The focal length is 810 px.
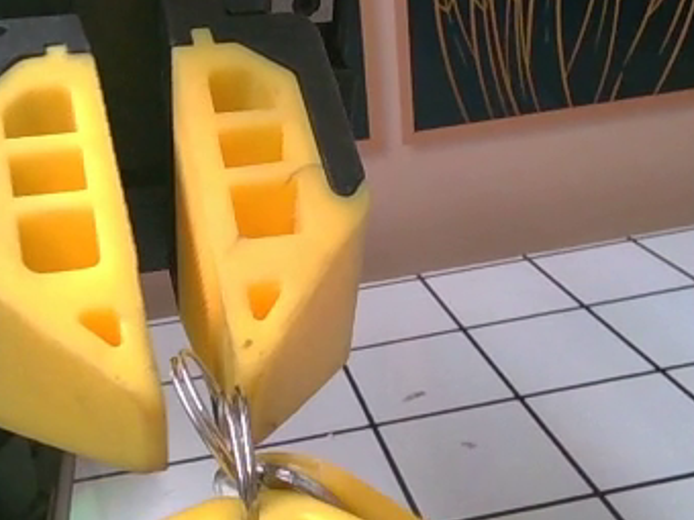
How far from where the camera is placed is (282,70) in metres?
0.13

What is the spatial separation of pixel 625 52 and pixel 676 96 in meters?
0.07

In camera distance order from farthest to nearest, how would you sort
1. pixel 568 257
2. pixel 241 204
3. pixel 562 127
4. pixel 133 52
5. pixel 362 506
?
pixel 562 127, pixel 568 257, pixel 133 52, pixel 241 204, pixel 362 506

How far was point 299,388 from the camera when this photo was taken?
0.368 feet

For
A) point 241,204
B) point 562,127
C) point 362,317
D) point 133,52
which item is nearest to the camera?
point 241,204

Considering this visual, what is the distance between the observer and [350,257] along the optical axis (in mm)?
118

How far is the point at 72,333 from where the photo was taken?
98mm

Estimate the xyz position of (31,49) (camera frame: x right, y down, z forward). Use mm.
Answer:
(-51, -34, 124)

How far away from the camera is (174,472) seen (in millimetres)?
504

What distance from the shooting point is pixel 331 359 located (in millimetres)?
121

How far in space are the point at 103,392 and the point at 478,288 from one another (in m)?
0.63

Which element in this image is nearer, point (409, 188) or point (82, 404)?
point (82, 404)

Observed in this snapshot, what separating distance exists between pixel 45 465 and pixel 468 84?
50.6cm

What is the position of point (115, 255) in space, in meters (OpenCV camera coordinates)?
(-0.031, -0.001, 0.106)

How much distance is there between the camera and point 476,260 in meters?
0.82

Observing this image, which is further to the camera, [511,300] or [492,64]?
[492,64]

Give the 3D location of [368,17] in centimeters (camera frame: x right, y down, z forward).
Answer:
(1.8, -21.7, 72.3)

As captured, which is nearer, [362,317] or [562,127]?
[362,317]

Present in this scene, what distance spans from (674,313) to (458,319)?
0.16 metres

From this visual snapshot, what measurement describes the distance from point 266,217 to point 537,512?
1.264ft

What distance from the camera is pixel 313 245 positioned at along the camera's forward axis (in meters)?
0.11

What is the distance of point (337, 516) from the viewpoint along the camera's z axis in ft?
0.27

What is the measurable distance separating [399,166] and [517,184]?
12.0cm
